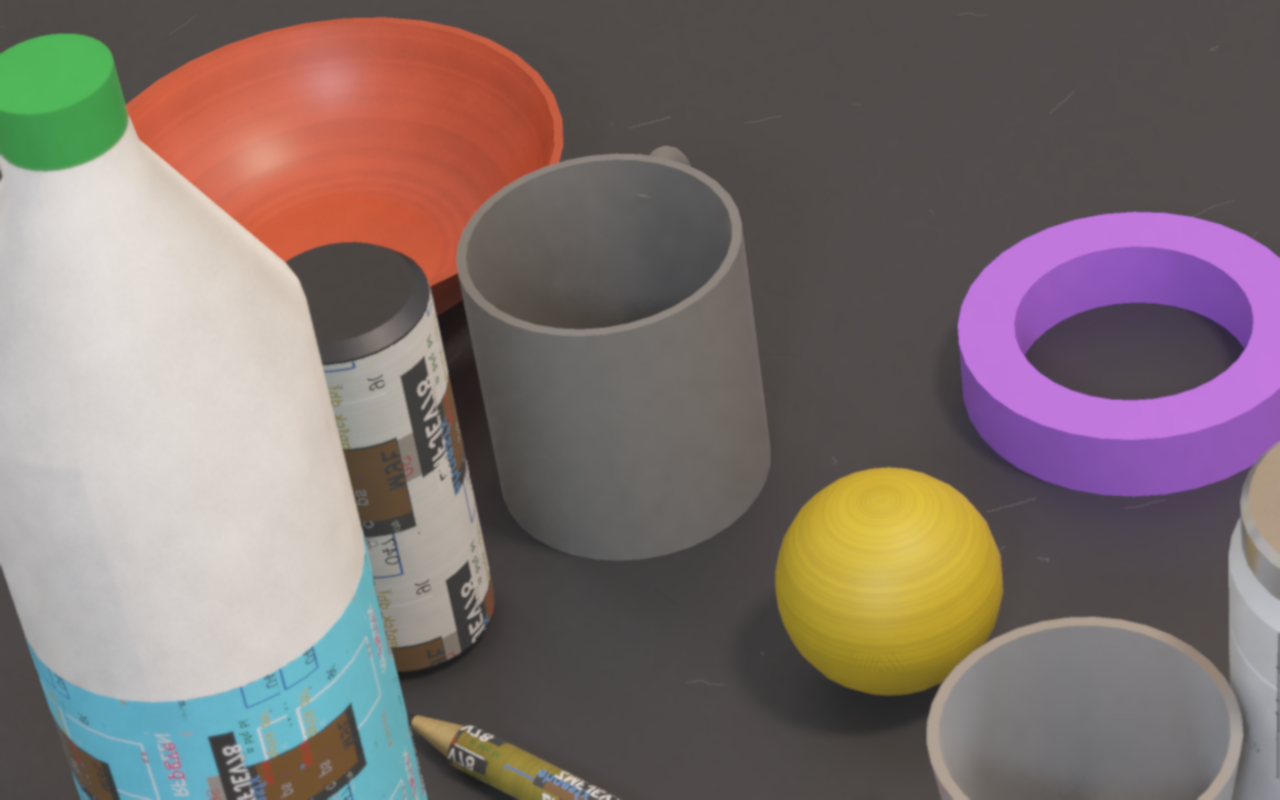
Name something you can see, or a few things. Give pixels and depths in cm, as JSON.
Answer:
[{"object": "can", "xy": [400, 447], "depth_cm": 96.5}, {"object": "ball", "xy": [888, 581], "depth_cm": 95.1}]

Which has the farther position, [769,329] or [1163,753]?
[769,329]

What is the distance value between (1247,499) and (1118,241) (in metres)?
0.283

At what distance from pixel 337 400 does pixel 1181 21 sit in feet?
1.395

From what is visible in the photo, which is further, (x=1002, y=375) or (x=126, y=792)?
(x=1002, y=375)

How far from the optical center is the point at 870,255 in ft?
3.778

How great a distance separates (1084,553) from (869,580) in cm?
10.6

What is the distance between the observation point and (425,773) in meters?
0.995

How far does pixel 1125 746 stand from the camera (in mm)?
897

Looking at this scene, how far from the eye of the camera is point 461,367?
1.133m

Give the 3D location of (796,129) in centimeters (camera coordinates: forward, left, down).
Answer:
(121.0, -5.7, -9.8)

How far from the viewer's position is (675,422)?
1.020 metres

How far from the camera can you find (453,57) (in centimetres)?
120.1

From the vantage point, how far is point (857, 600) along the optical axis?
0.953 meters

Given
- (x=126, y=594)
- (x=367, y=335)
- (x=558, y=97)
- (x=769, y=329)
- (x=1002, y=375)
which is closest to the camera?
(x=126, y=594)

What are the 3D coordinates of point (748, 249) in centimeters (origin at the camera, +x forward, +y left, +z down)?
(116.2, -3.8, -5.2)

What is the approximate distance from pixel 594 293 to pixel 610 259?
0.048ft

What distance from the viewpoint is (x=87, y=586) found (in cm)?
78.8
